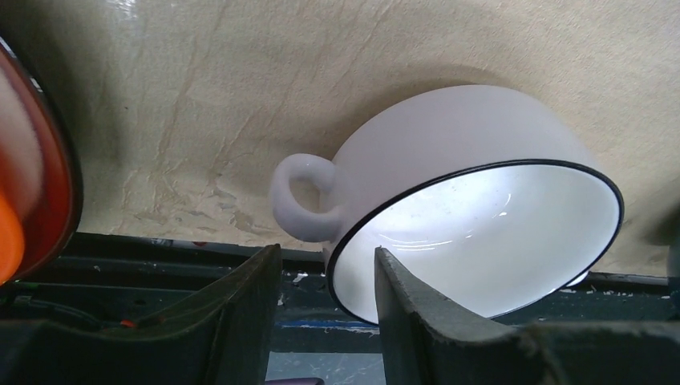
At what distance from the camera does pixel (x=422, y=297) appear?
about 0.089 m
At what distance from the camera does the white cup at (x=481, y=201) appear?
about 0.169 m
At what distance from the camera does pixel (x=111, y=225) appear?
about 0.165 m
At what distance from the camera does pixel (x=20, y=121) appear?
about 0.108 m
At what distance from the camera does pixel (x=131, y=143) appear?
about 0.134 m
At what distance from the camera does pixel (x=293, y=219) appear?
about 0.108 m
